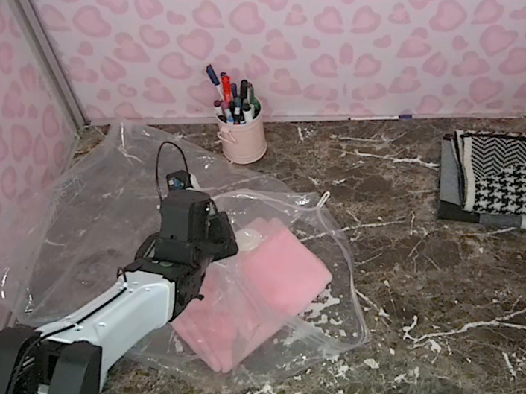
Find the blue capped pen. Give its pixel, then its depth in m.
(210, 72), 1.090 m
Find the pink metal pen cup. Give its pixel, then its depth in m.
(246, 144), 1.125 m
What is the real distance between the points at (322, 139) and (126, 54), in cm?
44.0
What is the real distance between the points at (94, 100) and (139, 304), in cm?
77.8
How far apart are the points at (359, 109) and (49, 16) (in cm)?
65.8
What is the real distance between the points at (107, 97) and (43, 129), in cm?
15.1
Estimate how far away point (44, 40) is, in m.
1.08
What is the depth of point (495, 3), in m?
1.06
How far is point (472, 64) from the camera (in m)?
1.17
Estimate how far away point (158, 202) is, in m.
0.72
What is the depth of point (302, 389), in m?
0.86
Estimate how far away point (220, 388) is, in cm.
86.9
